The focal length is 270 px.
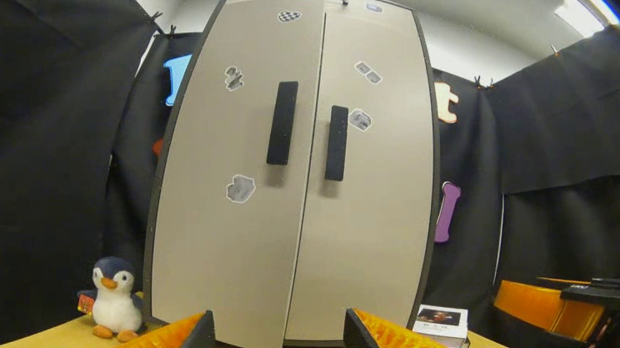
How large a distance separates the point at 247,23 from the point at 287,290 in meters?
0.601

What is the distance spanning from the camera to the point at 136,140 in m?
1.006

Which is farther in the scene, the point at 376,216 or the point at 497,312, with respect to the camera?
the point at 497,312

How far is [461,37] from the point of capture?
1.276 metres

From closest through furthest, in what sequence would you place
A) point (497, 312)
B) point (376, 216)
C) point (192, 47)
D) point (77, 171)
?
point (376, 216)
point (77, 171)
point (497, 312)
point (192, 47)

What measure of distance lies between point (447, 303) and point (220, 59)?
1332 millimetres

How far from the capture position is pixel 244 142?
0.433 meters

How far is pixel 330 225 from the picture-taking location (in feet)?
1.417

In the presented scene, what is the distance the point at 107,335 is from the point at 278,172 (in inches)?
23.70

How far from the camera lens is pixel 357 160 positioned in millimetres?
454

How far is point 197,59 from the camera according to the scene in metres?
0.491

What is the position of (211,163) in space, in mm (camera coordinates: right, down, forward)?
(-166, -22, 435)

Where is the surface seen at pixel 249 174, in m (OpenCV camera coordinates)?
(-0.095, 0.000, 0.421)

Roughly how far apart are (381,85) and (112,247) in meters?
1.223

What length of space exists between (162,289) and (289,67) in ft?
1.704

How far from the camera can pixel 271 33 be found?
1.574 ft

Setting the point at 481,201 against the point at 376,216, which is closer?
the point at 376,216

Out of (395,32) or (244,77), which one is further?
(395,32)

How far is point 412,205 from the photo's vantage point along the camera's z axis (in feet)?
1.524

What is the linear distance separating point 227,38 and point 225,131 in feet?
0.848

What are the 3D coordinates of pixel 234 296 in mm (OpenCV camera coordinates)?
(-120, 224, 382)

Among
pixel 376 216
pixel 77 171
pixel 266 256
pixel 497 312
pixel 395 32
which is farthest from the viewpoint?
pixel 497 312

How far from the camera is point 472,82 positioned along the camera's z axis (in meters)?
1.140
